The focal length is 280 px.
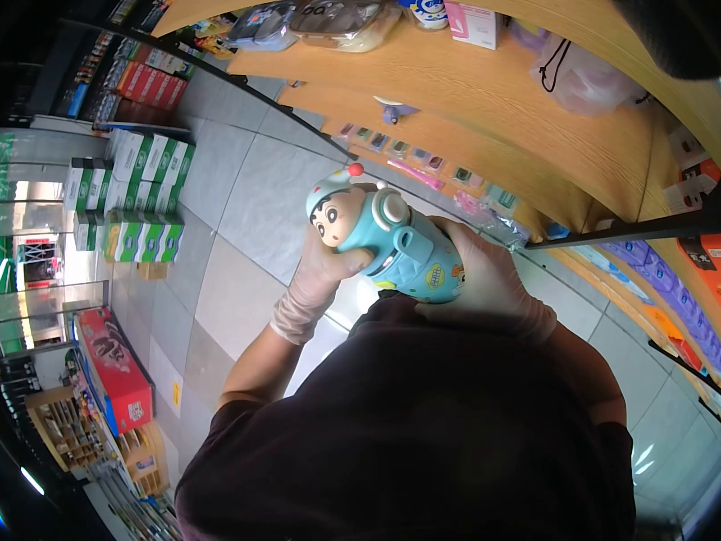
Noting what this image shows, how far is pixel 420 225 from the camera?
0.830 feet

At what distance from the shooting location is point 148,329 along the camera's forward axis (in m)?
2.22

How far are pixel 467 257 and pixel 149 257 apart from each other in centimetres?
232.6

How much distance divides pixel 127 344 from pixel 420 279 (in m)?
3.79

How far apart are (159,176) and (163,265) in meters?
0.77

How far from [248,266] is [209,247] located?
0.41 metres

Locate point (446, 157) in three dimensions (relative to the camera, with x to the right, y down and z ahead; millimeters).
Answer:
(227, -296, 660)

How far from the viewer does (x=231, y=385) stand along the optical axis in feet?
1.07

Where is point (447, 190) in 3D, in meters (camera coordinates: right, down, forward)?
(0.377, -0.346, 1.127)

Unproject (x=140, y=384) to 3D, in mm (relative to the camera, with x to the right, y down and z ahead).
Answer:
(-2493, 1284, 2213)

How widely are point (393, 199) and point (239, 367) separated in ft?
0.94

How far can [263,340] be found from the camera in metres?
0.33

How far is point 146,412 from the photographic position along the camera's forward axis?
2.26 m

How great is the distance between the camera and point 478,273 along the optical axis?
257 mm

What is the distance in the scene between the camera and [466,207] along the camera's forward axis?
1.07 metres

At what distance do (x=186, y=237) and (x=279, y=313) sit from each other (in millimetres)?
2085

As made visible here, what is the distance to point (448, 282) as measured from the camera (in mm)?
267

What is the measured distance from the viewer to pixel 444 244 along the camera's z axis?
262mm
